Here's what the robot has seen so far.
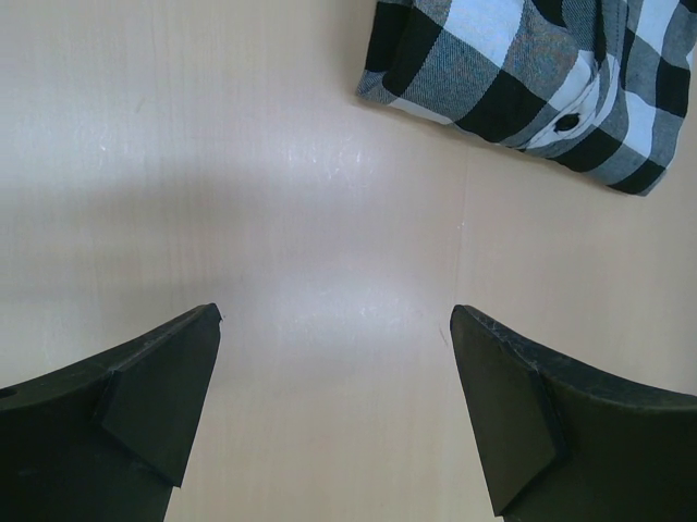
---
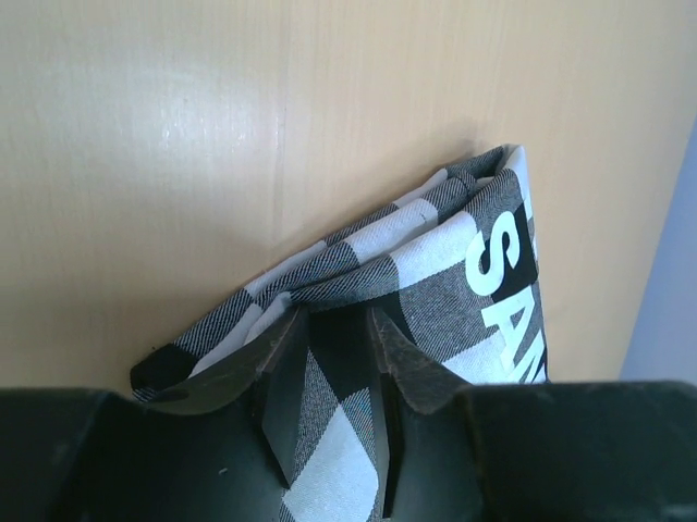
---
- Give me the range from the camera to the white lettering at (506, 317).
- about 181 mm
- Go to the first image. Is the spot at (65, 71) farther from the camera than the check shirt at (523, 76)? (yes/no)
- no
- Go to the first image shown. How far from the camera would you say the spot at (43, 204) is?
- about 190 mm
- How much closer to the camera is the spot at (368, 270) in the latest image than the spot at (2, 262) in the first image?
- 44 mm
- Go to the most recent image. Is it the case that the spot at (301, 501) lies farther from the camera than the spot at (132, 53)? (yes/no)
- yes
